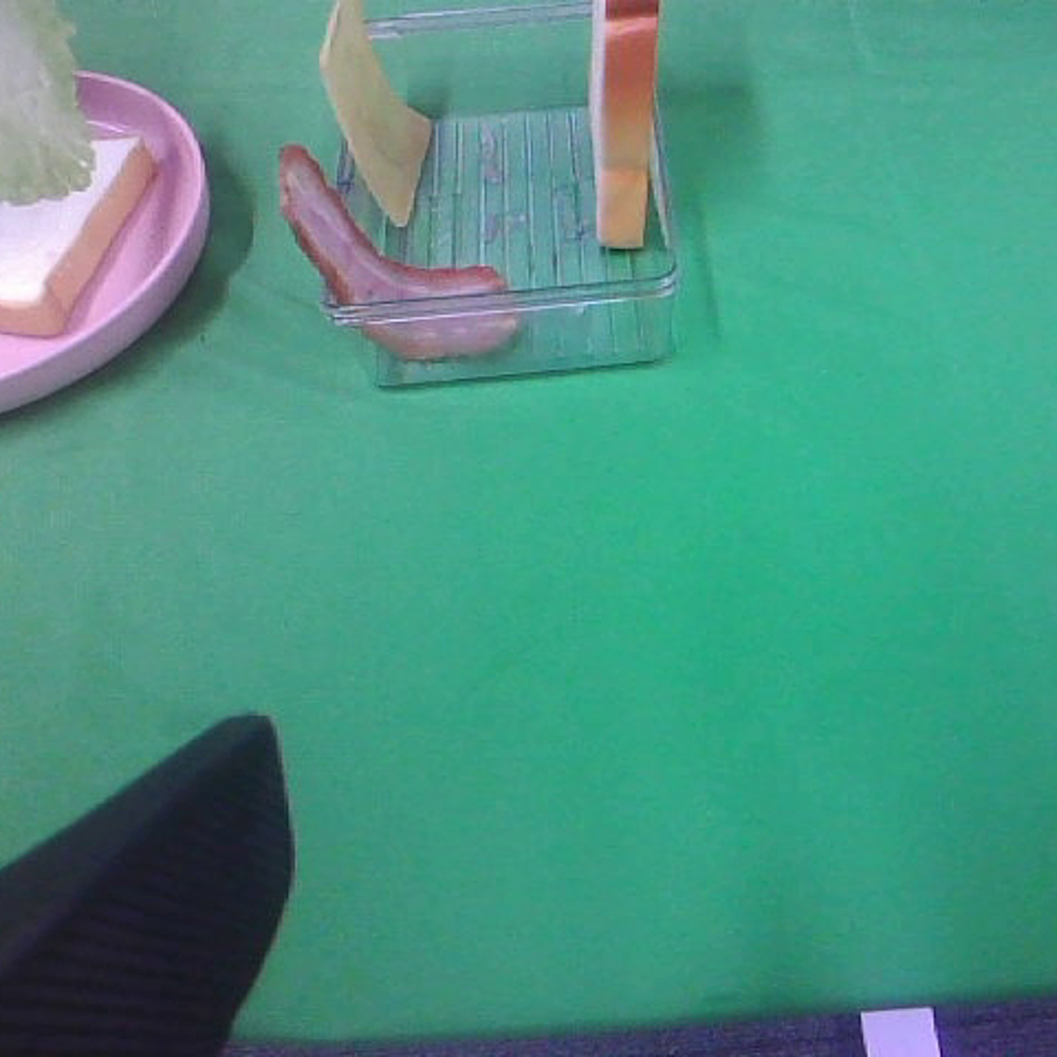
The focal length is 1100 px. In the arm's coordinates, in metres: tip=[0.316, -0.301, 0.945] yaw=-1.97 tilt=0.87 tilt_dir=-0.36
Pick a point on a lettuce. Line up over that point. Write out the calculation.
Lettuce: pixel (27, 133)
Where the gripper would land: (681, 970)
Error right in the picture ≈ -0.260 m
Error up in the picture ≈ 0.309 m
Picture right, in the arm's axes = (cos(yaw), sin(yaw)) = (cos(-1.97), sin(-1.97)) = (-0.389, -0.921)
Picture up, in the arm's axes = (-sin(yaw), cos(yaw)) = (0.921, -0.389)
Move = error right × picture right + error up × picture up = -0.260 × (-0.389, -0.921) + 0.309 × (0.921, -0.389) = (0.386, 0.119) m
Goal = tip + move = (0.316, -0.301) + (0.386, 0.119) = (0.702, -0.182) m
Length of the move = √(0.386² + 0.119²) = 0.404 m
Already lined up (within 0.02 m)? 0.404 ≥ 0.02, so no
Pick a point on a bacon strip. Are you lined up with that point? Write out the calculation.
Bacon strip: pixel (360, 276)
Where the gripper would land: (681, 970)
Error right in the picture ≈ -0.120 m
Error up in the picture ≈ 0.243 m
Picture right, in the arm's axes = (cos(yaw), sin(yaw)) = (cos(-1.97), sin(-1.97)) = (-0.389, -0.921)
Picture up, in the arm's axes = (-sin(yaw), cos(yaw)) = (0.921, -0.389)
Move = error right × picture right + error up × picture up = -0.120 × (-0.389, -0.921) + 0.243 × (0.921, -0.389) = (0.270, 0.016) m
Goal = tip + move = (0.316, -0.301) + (0.270, 0.016) = (0.586, -0.285) m
Length of the move = √(0.270² + 0.016²) = 0.270 m
Lined up (within 0.02 m)? 0.270 ≥ 0.02, so no
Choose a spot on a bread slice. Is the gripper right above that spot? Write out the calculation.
Bread slice: pixel (630, 137)
Where the gripper would land: (681, 970)
Error right in the picture ≈ -0.017 m
Error up in the picture ≈ 0.300 m
Picture right, in the arm's axes = (cos(yaw), sin(yaw)) = (cos(-1.97), sin(-1.97)) = (-0.389, -0.921)
Picture up, in the arm's axes = (-sin(yaw), cos(yaw)) = (0.921, -0.389)
Move = error right × picture right + error up × picture up = -0.017 × (-0.389, -0.921) + 0.300 × (0.921, -0.389) = (0.283, -0.101) m
Goal = tip + move = (0.316, -0.301) + (0.283, -0.101) = (0.599, -0.402) m
Length of the move = √(0.283² + (-0.101)²) = 0.300 m
Lined up (within 0.02 m)? 0.300 ≥ 0.02, so no
